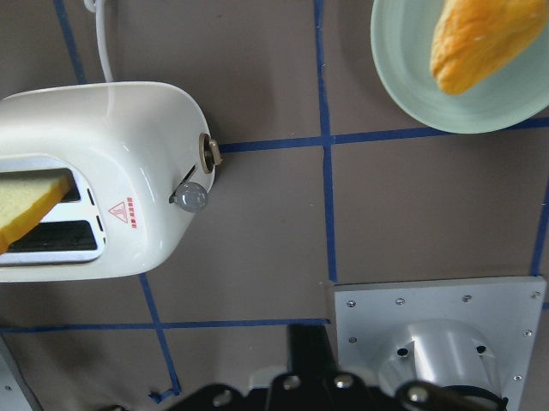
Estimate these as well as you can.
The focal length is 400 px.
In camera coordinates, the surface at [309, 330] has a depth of 14.9 cm.
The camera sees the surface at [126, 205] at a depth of 28.1 cm.
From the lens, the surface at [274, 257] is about 48.7 cm away.
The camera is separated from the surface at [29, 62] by 40.2 cm.
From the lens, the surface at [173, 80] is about 40.1 cm away.
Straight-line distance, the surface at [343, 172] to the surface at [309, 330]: 30.2 cm.
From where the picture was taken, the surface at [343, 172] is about 43.3 cm away.
